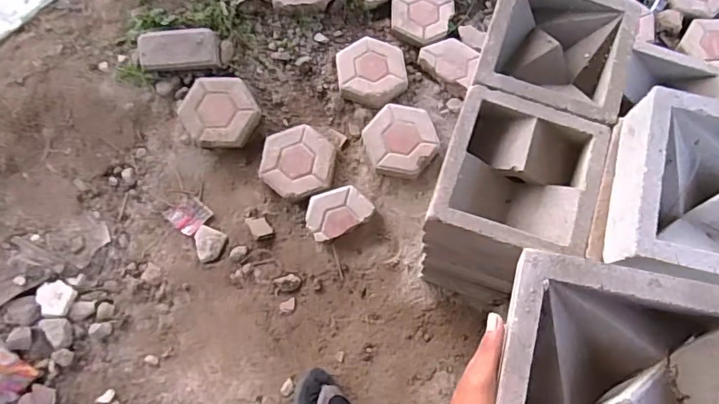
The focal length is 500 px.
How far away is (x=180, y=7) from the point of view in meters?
1.564

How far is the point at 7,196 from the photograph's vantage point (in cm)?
151.0

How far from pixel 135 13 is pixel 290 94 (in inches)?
19.77

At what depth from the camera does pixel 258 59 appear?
155.3 centimetres

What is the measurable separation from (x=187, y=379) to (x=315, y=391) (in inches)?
13.26

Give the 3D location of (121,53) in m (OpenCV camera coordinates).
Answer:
(-0.666, -0.429, 1.535)

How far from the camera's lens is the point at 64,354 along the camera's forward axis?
1417 millimetres

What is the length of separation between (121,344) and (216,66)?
0.793 metres

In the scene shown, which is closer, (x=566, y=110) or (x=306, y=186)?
(x=566, y=110)

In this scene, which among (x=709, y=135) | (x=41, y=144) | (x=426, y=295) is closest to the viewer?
(x=709, y=135)

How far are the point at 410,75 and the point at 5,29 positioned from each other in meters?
1.183

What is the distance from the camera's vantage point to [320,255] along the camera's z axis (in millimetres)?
1445

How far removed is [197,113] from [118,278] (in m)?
0.485

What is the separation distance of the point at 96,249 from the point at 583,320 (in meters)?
1.388

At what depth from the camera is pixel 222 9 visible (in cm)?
155.4

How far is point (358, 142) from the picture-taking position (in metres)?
1.469

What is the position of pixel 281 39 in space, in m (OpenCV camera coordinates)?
(-0.229, -0.496, 1.559)

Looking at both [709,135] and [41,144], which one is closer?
[709,135]

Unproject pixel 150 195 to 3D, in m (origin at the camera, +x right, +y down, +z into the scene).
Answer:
(-0.569, -0.023, 1.516)

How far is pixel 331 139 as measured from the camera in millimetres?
1500

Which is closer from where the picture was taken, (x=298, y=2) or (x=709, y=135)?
(x=709, y=135)

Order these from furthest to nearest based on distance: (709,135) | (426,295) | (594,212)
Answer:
(426,295)
(594,212)
(709,135)

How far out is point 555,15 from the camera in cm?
71.3
